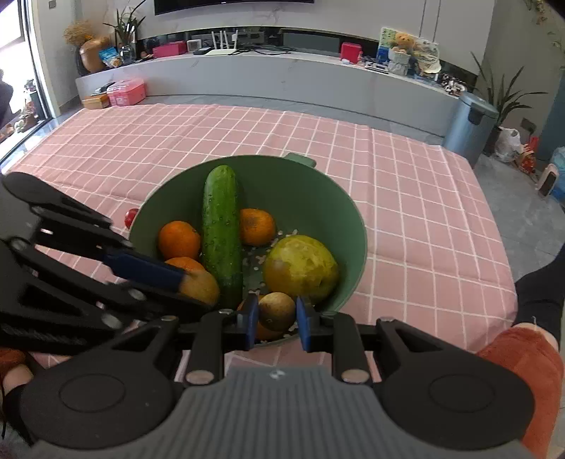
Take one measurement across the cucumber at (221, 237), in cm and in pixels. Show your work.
Actual span ≈ 3.2 cm
Opposite edges: (202, 239), (239, 237)
Span in the image = sqrt((239 - 202)^2 + (239 - 237)^2) = 37 px
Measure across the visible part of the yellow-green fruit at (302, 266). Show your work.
Actual span ≈ 6.1 cm
Opposite edges: (267, 256), (338, 278)
Span in the image = sqrt((338 - 267)^2 + (278 - 256)^2) = 74 px
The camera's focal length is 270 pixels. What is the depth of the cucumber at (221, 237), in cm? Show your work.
Distance = focal length * actual span / span in the image = 270 * 3.2 / 37 = 23.4 cm
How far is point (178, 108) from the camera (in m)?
0.54
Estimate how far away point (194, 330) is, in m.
0.09
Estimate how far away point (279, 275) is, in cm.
20.8
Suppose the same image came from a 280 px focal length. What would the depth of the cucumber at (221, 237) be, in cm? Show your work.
Distance = focal length * actual span / span in the image = 280 * 3.2 / 37 = 24.2 cm
